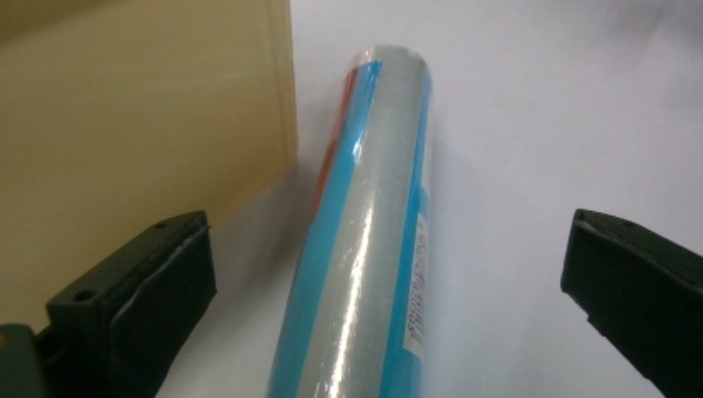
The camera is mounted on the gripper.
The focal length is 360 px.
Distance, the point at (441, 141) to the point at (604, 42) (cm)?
Roughly 21.6 cm.
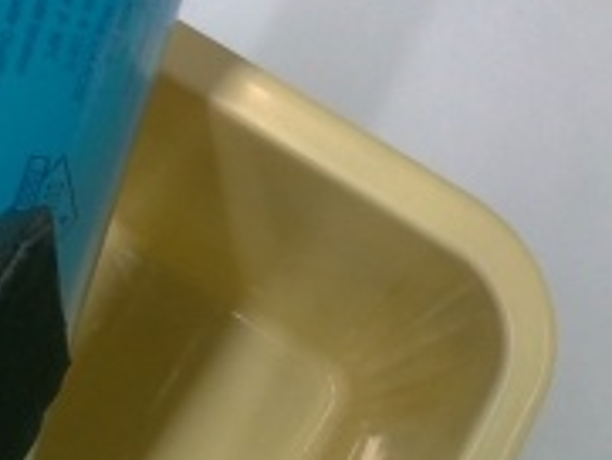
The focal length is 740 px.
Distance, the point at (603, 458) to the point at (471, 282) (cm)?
Roughly 18.6 cm.
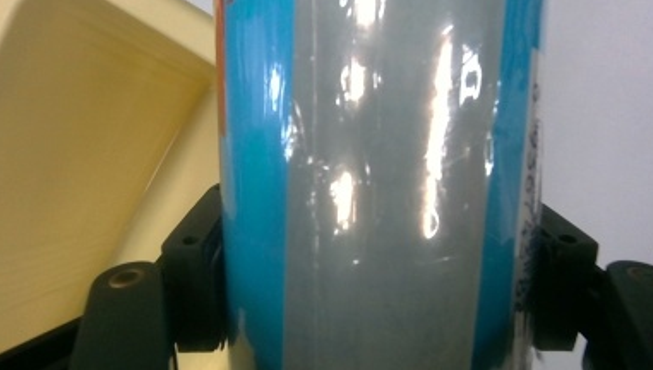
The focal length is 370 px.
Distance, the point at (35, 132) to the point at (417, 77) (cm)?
Roughly 20.4 cm.
